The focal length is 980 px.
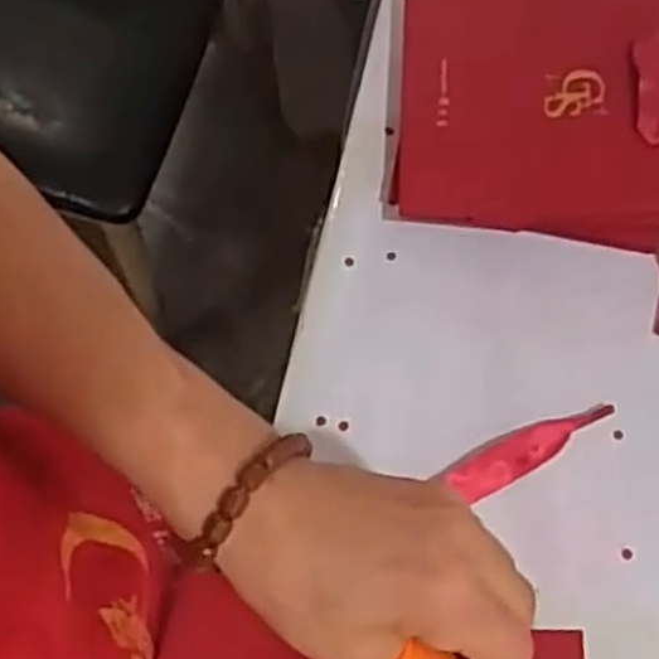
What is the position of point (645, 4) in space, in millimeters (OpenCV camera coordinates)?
(165, -169, 522)

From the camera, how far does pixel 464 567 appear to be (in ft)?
0.953

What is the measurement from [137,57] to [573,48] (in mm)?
696

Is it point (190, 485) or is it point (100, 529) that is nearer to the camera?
point (190, 485)

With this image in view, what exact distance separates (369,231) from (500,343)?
8.8cm

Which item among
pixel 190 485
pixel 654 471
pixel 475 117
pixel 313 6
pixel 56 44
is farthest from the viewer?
pixel 313 6

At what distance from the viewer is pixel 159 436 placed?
0.301m

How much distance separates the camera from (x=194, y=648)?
375 mm

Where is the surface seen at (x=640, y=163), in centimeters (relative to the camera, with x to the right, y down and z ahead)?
(15.3, -8.1, 48.6)

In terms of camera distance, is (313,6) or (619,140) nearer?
(619,140)

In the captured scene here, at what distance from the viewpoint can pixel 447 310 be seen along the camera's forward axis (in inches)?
19.60

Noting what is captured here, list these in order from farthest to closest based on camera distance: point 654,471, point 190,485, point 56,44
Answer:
point 56,44, point 654,471, point 190,485

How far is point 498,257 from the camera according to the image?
0.502 meters

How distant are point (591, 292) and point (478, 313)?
0.058 m

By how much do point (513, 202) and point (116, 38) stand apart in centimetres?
72.9

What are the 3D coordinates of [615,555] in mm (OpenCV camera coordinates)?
(134, 105, 448)

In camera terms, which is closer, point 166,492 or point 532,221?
point 166,492

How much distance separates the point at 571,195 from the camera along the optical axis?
0.496 m

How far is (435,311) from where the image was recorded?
19.59 inches

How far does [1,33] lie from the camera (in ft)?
3.740

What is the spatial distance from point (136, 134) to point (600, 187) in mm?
724

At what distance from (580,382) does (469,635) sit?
0.714 ft

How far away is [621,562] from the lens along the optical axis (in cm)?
44.7
